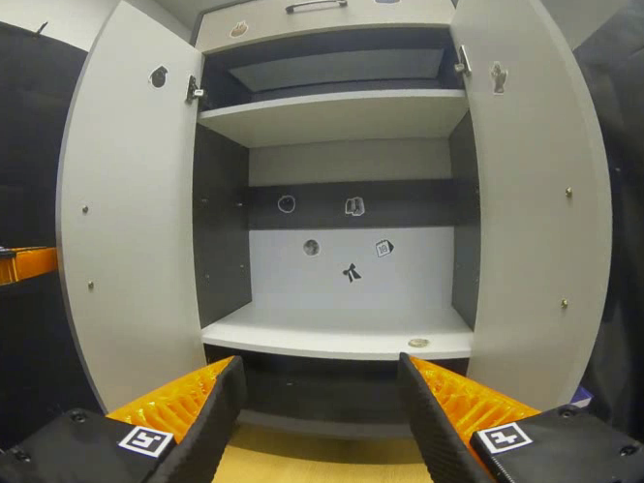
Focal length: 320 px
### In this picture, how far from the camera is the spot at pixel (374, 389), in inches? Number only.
23.1

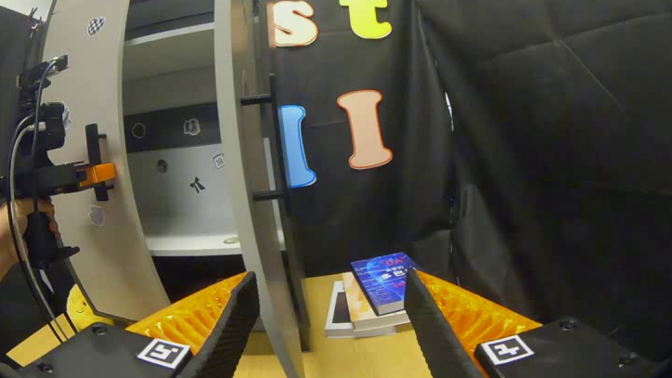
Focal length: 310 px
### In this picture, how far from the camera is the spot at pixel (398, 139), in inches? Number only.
20.8

